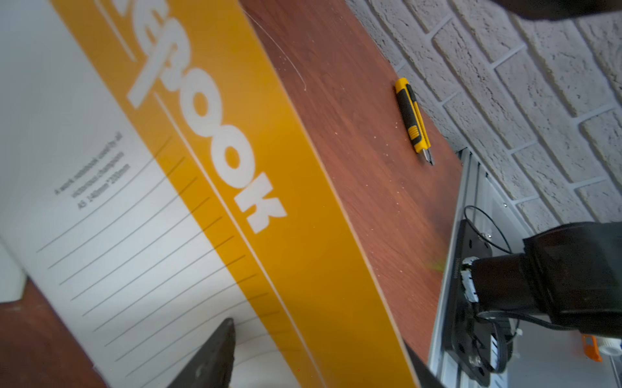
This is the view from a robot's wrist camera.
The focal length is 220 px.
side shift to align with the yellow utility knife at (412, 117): right 0.168 metres
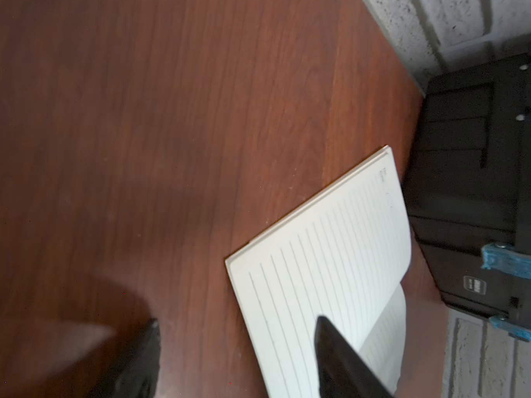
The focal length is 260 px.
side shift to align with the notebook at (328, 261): right 0.061 metres
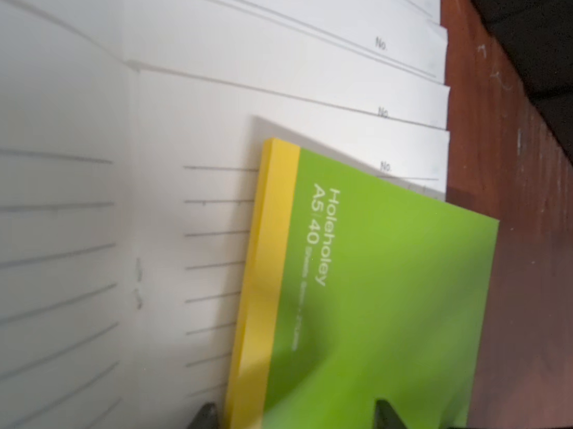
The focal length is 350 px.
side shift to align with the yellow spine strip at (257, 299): left 0.012 metres
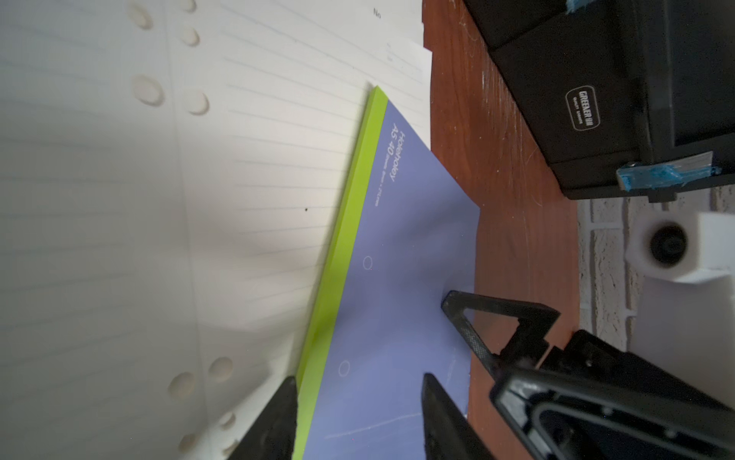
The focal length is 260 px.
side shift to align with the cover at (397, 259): right 0.021 metres
